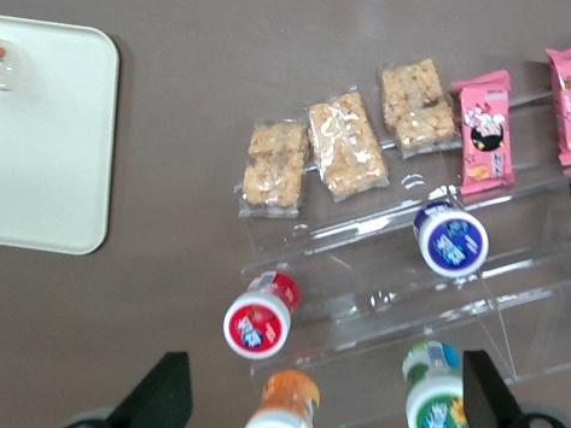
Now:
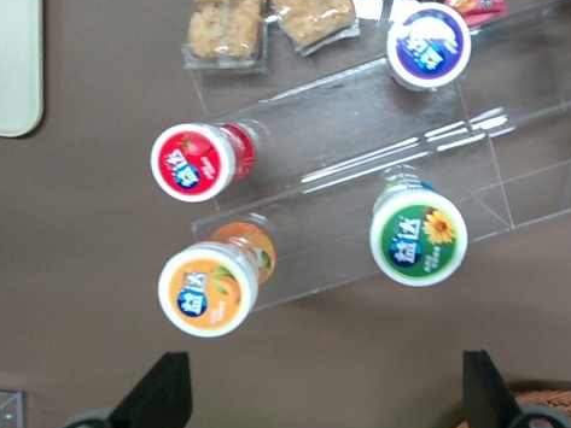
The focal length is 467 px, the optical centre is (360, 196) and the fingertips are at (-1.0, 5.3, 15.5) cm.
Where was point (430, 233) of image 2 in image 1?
[455, 416]
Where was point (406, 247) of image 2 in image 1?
[435, 426]
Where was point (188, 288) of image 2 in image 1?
out of view
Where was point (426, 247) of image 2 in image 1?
[451, 427]
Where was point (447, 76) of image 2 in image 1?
[468, 269]
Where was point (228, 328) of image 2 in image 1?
out of view
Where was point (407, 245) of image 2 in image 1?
[436, 424]
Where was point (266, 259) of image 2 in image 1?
[314, 405]
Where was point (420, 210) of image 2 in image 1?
[448, 398]
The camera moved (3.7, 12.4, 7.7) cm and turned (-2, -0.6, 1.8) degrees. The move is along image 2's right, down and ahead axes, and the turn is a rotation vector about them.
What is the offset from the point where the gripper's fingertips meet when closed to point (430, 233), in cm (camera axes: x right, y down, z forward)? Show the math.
In image 1: (455, 416)
Lens distortion: small
Without the rotation = (455, 416) rotated by (2, 0.6, -1.8) degrees = (465, 394)
Parallax in y = 394 − 233 = 161 px
Pixels from centre = 394 − 196 = 198 px
Depth = (focal length × move down − pixels from centre × move ahead) ÷ parallax = (467 × 12.4 − 198 × 7.7) ÷ 161 = (5790.8 − 1524.6) ÷ 161 = 4266.2 ÷ 161 = 26.5 cm
Right of the camera = (x − centre x) × depth ÷ focal length = (430 − 360) × 26.5 ÷ 467 = 4.0 cm
Down from the camera = (y − centre y) × depth ÷ focal length = (233 − 196) × 26.5 ÷ 467 = 2.1 cm
From the fingertips = (right, down, depth) − fingertips = (4.0, 2.1, 26.5) − (-1.0, 5.3, 15.5) = (5.0, -3.2, 11.0) cm
If I closed now, would that point be between the fingertips? no
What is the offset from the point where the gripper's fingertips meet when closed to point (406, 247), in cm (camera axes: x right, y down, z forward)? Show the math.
In image 1: (435, 426)
Lens distortion: small
Without the rotation = (435, 426) rotated by (2, 0.6, -1.8) degrees = (446, 404)
Parallax in y = 404 − 247 = 157 px
Pixels from centre = 404 − 196 = 208 px
Depth = (focal length × move down − pixels from centre × move ahead) ÷ parallax = (467 × 12.4 − 208 × 7.7) ÷ 157 = (5790.8 − 1601.6) ÷ 157 = 4189.2 ÷ 157 = 26.7 cm
Right of the camera = (x − centre x) × depth ÷ focal length = (406 − 360) × 26.7 ÷ 467 = 2.6 cm
Down from the camera = (y − centre y) × depth ÷ focal length = (247 − 196) × 26.7 ÷ 467 = 2.9 cm
From the fingertips = (right, down, depth) − fingertips = (2.6, 2.9, 26.7) − (-1.0, 5.3, 15.5) = (3.6, -2.4, 11.2) cm
If I closed now, would that point be between the fingertips? no
